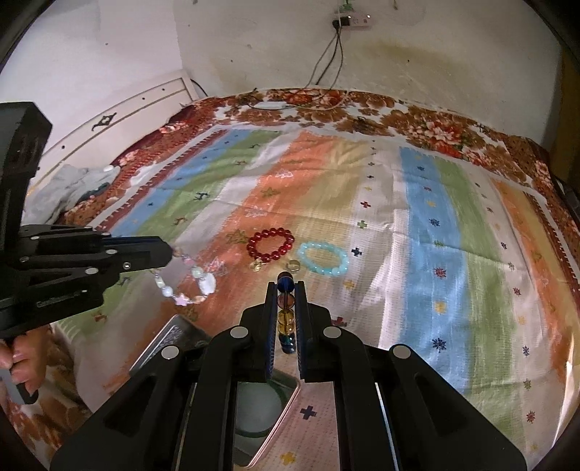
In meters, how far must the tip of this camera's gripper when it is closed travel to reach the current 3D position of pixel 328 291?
0.168

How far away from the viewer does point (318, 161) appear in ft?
1.742

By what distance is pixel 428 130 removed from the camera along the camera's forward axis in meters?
0.651

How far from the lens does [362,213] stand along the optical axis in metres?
0.378

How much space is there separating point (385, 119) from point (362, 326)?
78.0 cm

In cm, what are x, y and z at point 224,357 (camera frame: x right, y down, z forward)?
(-2.1, 4.0, 6.4)

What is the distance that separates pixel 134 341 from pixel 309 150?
577mm

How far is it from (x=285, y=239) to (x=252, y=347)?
0.914ft

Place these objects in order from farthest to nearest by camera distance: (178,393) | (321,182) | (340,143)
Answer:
(340,143) > (321,182) > (178,393)

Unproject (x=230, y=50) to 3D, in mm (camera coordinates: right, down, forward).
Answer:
(-313, -984, 836)

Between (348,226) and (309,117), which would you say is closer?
(348,226)

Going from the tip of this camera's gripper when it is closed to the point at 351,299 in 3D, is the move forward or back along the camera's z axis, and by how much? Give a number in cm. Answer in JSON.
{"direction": "forward", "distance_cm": 14.4}

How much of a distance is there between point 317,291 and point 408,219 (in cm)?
21.6

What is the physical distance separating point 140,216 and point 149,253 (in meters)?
0.400

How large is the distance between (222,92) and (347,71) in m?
0.703

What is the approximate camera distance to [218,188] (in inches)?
18.55

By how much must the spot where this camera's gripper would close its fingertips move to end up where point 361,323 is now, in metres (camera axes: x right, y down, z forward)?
(0.086, 0.068, 0.118)

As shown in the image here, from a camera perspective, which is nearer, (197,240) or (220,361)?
(220,361)

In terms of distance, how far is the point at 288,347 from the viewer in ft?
0.386

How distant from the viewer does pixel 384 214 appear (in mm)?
372

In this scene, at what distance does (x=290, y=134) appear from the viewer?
0.650m

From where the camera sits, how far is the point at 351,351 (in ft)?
0.221

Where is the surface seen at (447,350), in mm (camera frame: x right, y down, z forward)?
(199, 142, 201)

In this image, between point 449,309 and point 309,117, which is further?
point 309,117

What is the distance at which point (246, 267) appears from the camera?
1.054 ft

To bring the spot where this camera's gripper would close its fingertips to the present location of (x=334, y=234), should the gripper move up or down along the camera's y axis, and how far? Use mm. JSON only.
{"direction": "up", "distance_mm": 42}

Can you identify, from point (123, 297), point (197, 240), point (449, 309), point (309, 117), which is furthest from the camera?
point (309, 117)
